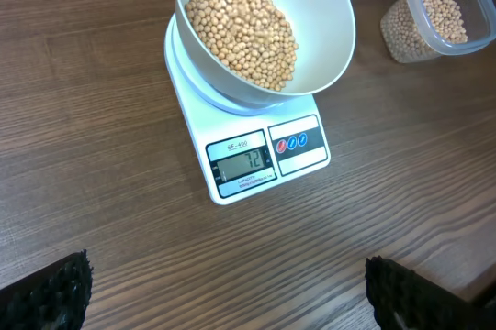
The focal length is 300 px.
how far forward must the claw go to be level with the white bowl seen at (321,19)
That'd be 26.4 centimeters.
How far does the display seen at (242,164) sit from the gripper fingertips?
The fingertips are 20.8 centimeters from the display seen at (242,164).
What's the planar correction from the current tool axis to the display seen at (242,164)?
To line the gripper up with the display seen at (242,164) in its own frame, it should move 0.6 centimeters right and 5.9 centimeters down.
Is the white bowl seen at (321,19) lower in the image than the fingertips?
No.
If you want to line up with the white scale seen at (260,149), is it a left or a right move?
Right, judging by the image.
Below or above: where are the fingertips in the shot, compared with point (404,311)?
In the shot, the fingertips are above point (404,311).
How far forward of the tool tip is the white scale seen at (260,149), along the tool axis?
Around 21.4 centimeters forward.
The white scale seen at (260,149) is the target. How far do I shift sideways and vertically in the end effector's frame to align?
In the end effector's frame, pointing the fingers straight at the white scale seen at (260,149) calls for a shift of 2.5 centimeters right and 4.9 centimeters down.
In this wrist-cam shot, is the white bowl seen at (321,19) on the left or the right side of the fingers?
My answer: right.
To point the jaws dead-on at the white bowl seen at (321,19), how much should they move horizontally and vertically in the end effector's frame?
To line the gripper up with the white bowl seen at (321,19) in its own frame, it should move 8.7 centimeters right and 7.3 centimeters up.
